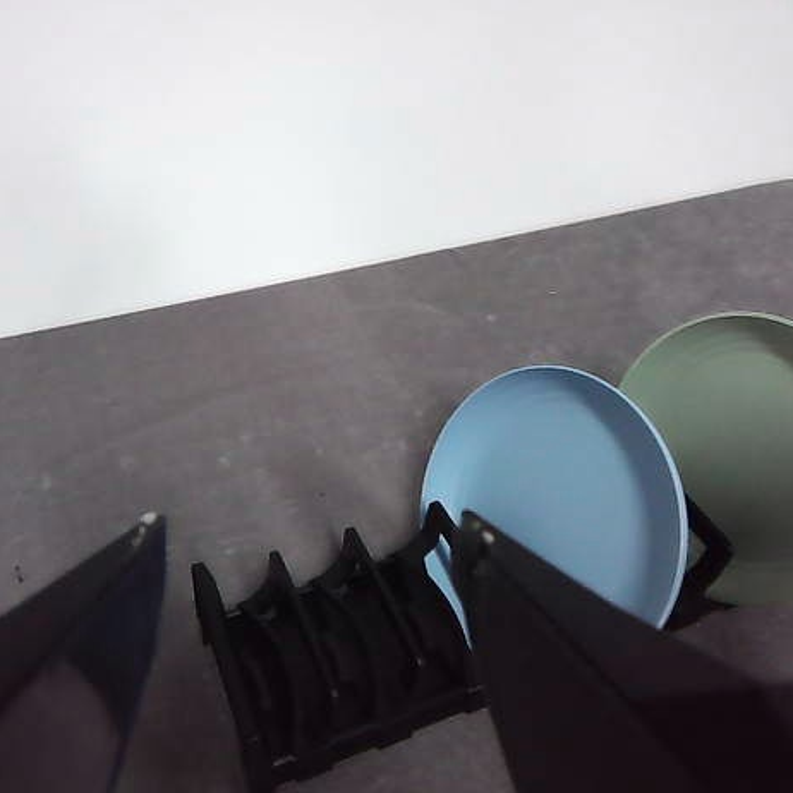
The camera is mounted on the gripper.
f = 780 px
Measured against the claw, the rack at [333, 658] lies right.
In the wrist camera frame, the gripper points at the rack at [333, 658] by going down.
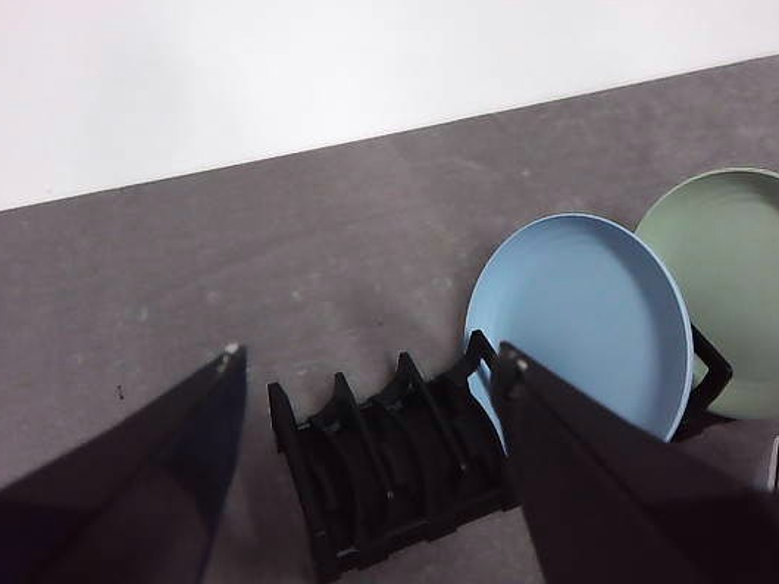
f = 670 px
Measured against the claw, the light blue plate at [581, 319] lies right.
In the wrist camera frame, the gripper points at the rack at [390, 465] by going down.
